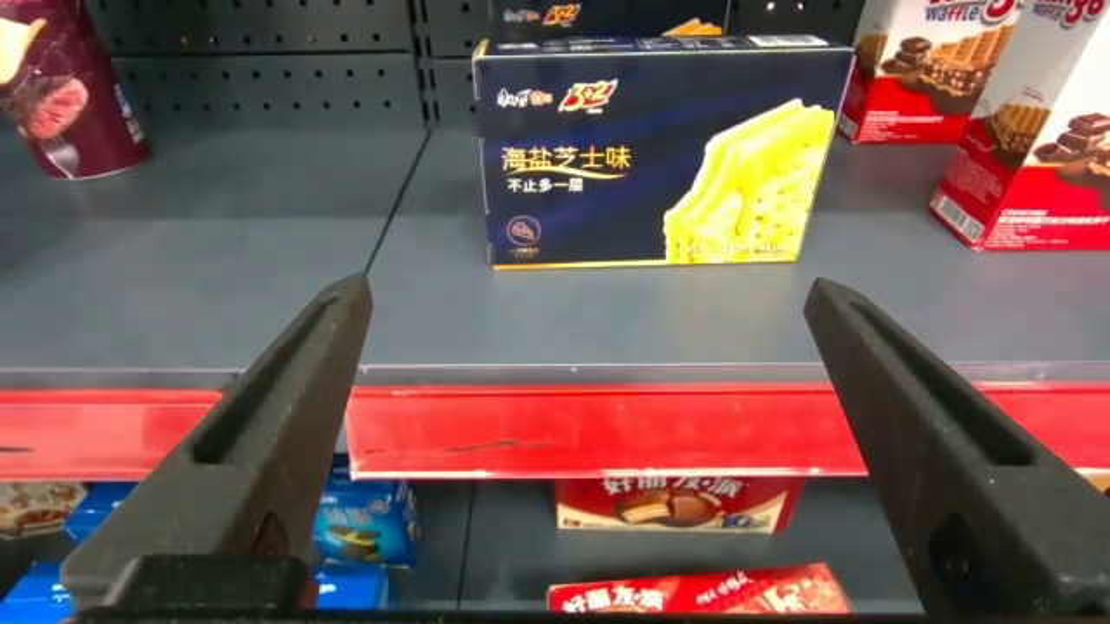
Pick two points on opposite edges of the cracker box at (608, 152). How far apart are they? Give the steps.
Physical size ≈ 15.6 cm
Edge pixels: (481, 155), (828, 147)
Size in the image = √((828 − 481)² + (155 − 147)²) = 347 px
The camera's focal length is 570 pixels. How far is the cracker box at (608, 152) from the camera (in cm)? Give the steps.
Depth = focal length × physical size / size in the image = 570 × 15.6 / 347 = 25.6 cm
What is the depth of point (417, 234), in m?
0.316
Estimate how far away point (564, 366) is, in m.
0.230
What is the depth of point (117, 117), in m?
0.377
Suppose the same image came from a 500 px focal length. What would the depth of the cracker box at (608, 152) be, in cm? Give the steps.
Depth = focal length × physical size / size in the image = 500 × 15.6 / 347 = 22.5 cm
